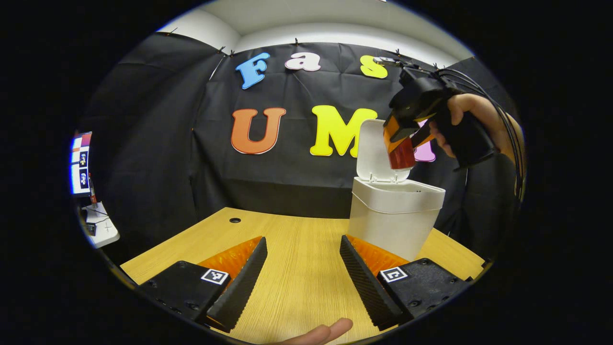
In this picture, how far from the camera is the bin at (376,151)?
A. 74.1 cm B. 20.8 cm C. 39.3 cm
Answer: C. 39.3 cm
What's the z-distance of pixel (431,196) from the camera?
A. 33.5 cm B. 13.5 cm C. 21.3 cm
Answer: C. 21.3 cm
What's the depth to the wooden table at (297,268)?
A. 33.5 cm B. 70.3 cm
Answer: A. 33.5 cm
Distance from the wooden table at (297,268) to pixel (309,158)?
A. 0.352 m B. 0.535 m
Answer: B. 0.535 m
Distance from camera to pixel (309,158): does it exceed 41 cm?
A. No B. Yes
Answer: B. Yes
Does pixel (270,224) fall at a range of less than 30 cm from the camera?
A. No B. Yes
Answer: A. No
